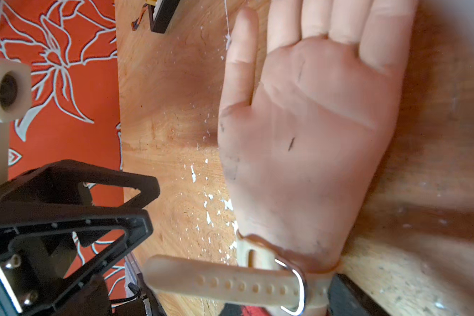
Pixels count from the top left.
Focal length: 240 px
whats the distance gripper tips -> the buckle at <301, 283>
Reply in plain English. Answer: Roughly 0.037m.
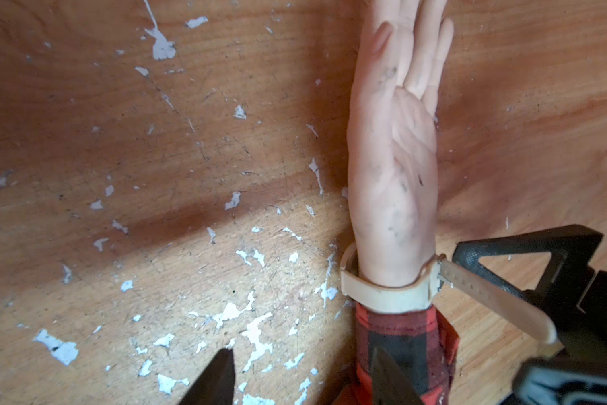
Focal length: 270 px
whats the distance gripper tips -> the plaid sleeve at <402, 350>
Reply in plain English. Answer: Roughly 0.096m.
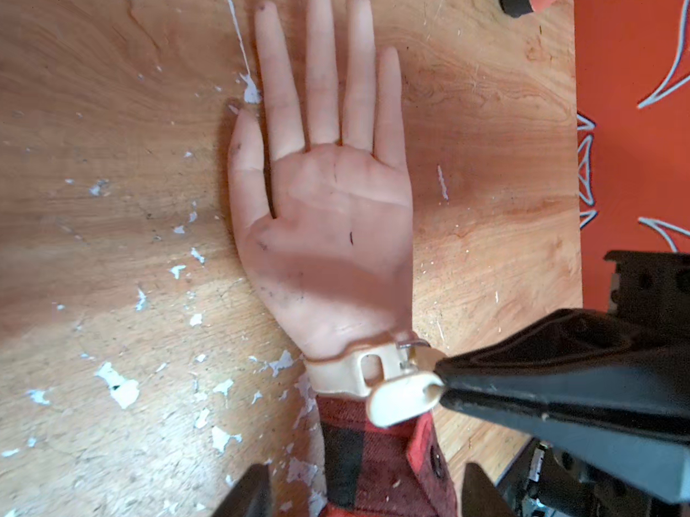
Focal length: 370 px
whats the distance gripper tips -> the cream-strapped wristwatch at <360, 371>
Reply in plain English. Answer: Roughly 0.073m.
